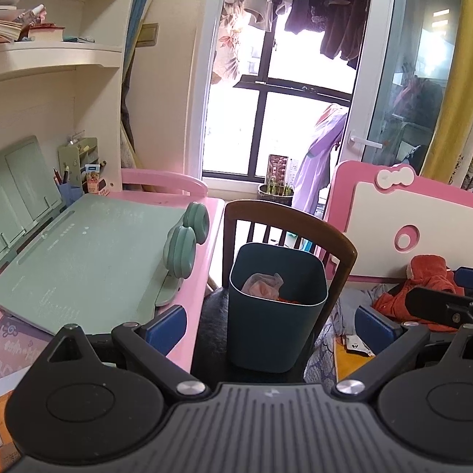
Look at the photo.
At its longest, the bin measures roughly 35 cm.
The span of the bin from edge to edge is 20 cm.
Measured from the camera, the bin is 60 cm away.
